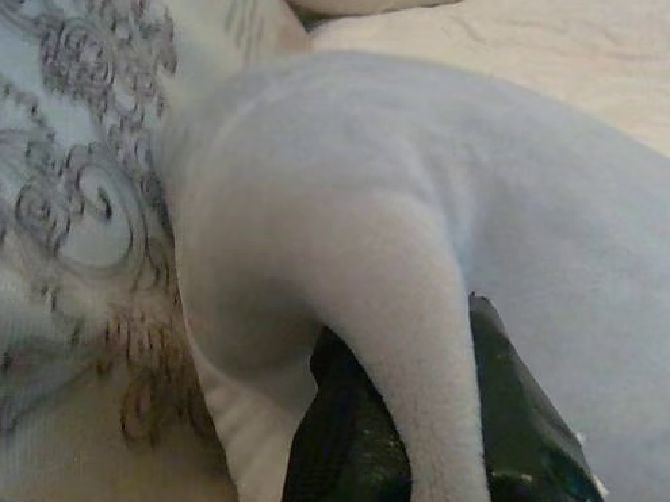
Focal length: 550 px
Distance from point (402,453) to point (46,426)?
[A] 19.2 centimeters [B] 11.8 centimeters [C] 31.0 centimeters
B
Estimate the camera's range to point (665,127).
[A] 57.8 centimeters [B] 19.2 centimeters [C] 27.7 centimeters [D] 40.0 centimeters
A
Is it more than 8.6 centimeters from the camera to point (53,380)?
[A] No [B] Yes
B
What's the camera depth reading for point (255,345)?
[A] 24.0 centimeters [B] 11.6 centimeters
B
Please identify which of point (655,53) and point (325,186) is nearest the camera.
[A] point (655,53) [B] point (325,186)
B
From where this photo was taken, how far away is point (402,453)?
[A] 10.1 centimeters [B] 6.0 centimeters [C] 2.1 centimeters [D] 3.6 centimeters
B
